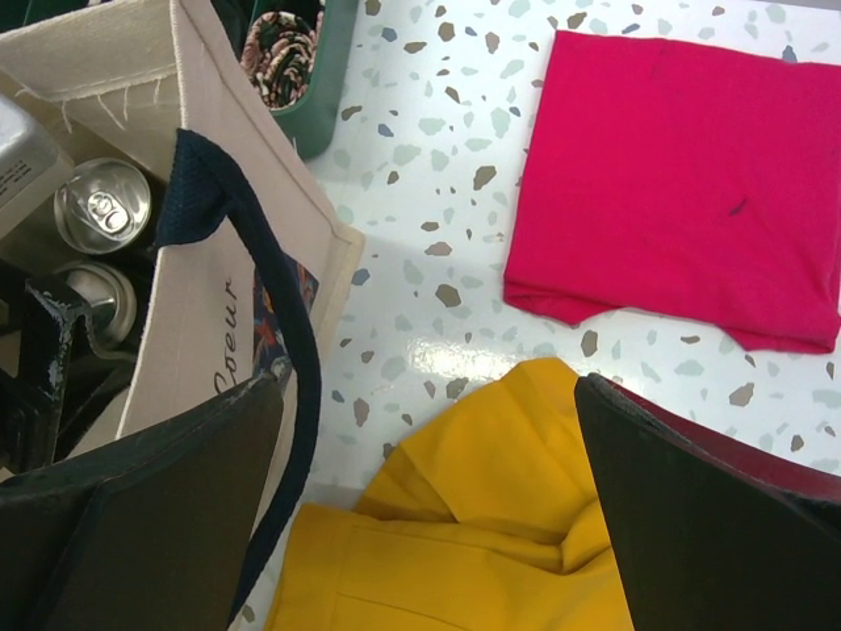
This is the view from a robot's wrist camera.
1. The mustard-yellow cloth near 477,533 — left of the gripper or not? Write 1 for yes and 0 for no.
0
2. The canvas bag near 121,72 — left of the gripper or not? Write 1 for yes and 0 for no.
1
3. The can near 103,207 — left of the gripper or not? Write 1 for yes and 0 for no.
1
4. In gripper-forward terms, how far away is the mustard-yellow cloth near 477,533 from the tips? (Unit: millimeters) Number only.
27
5. If we only count the gripper's forward direction, how far is the canvas bag near 121,72 from the fingertips? (Unit: millimeters) Number only.
107
6. Camera distance of the can near 103,207? (Unit: millimeters) Number only.
271
